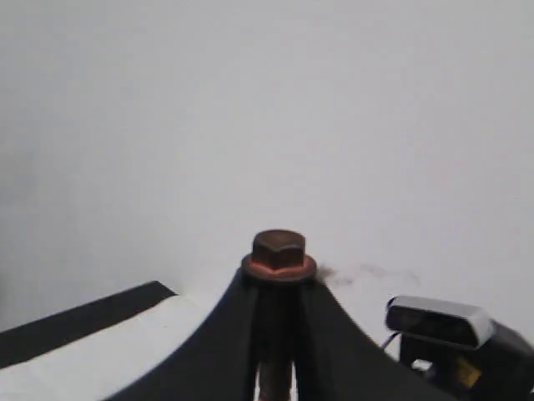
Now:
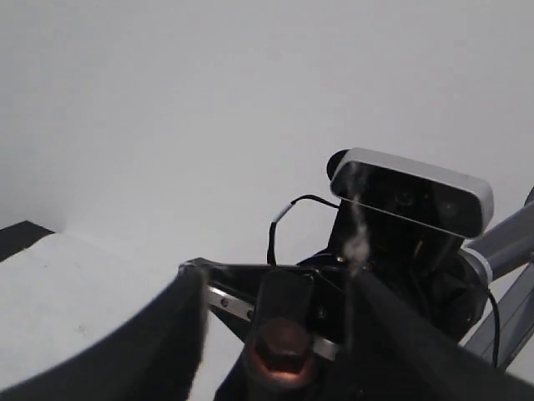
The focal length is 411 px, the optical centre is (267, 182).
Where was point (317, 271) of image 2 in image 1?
moved
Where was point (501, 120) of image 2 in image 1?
out of view
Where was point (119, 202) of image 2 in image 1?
hidden
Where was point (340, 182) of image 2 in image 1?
moved
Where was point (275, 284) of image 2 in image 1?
moved
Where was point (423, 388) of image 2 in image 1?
on the gripper
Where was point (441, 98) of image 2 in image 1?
out of view
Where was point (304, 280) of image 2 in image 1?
moved
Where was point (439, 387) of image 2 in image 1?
on the gripper
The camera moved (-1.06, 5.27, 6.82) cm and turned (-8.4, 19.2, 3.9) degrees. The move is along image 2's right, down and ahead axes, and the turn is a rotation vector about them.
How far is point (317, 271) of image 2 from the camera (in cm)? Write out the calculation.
Match in image 1: it moved, so can't triangulate
Depth by eye ≈ 18.8 cm
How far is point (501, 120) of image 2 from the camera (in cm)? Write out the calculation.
Match in image 1: out of view, so can't triangulate
Depth by eye ≈ 55.4 cm
